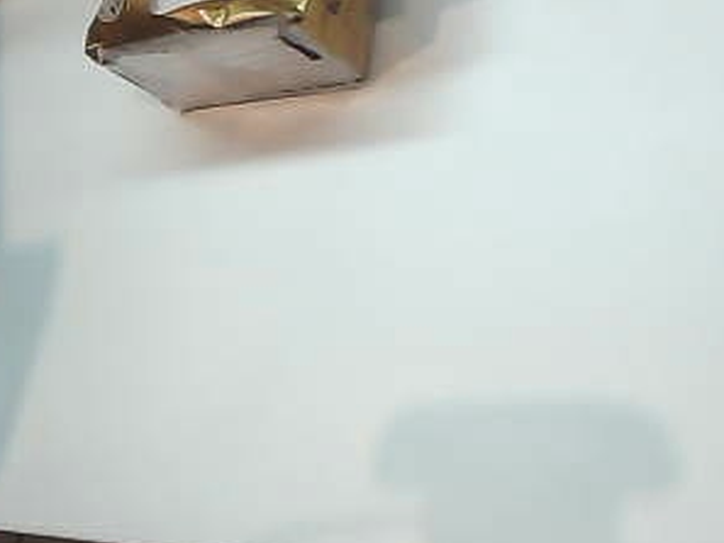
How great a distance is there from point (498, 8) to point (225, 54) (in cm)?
9.8

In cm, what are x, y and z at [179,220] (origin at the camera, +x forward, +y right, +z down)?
(45.8, -7.5, -2.1)

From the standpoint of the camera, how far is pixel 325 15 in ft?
1.260

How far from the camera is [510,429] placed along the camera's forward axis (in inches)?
13.60

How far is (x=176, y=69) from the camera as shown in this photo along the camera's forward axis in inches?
16.77

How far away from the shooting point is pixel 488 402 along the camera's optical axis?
35.2 centimetres

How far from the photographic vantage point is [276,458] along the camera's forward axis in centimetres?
39.9

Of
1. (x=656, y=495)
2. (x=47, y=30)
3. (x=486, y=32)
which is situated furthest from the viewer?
(x=47, y=30)

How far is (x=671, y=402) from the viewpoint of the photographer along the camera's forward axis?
31.7 cm

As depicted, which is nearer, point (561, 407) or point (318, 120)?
point (561, 407)

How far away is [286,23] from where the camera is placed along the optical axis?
37.7 cm

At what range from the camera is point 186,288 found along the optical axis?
447mm

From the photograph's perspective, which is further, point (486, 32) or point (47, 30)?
point (47, 30)

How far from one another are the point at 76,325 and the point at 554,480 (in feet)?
0.785

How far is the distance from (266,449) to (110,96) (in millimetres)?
191

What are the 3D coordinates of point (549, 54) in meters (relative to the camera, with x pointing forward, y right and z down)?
(0.370, 0.061, -0.071)

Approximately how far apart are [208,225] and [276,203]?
36mm

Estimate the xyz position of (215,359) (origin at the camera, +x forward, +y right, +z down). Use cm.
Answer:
(42.8, -5.7, 3.4)

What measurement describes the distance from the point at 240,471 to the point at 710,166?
198mm

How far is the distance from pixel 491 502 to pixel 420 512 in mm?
27

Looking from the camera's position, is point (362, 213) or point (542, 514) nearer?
point (542, 514)

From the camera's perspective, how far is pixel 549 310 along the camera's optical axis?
34.7cm

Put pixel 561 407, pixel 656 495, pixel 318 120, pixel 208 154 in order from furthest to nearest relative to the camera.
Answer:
pixel 208 154 → pixel 318 120 → pixel 561 407 → pixel 656 495
